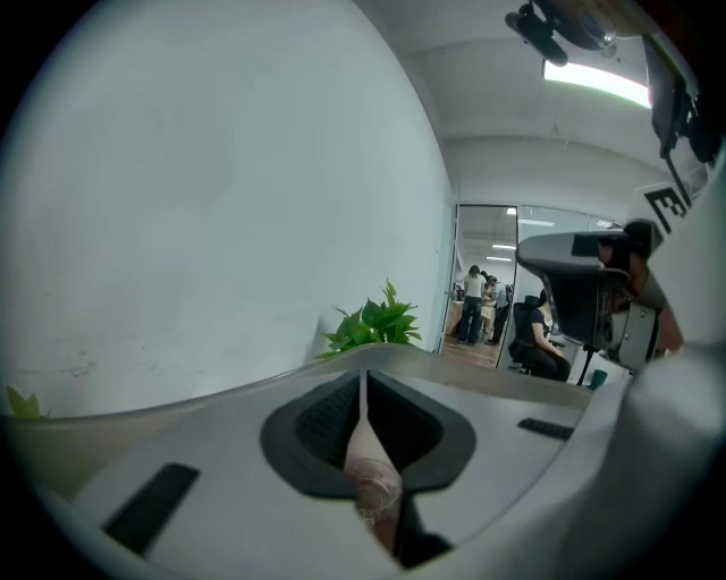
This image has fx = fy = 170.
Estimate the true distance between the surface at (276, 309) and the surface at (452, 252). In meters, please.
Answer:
2.187 m
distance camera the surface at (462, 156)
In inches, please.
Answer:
73.7 in
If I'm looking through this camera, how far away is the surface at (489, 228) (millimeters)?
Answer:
2195 mm
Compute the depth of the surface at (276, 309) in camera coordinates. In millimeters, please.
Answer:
343 mm
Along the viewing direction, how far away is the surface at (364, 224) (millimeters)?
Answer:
550 mm
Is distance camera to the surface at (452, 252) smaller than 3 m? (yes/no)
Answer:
Yes
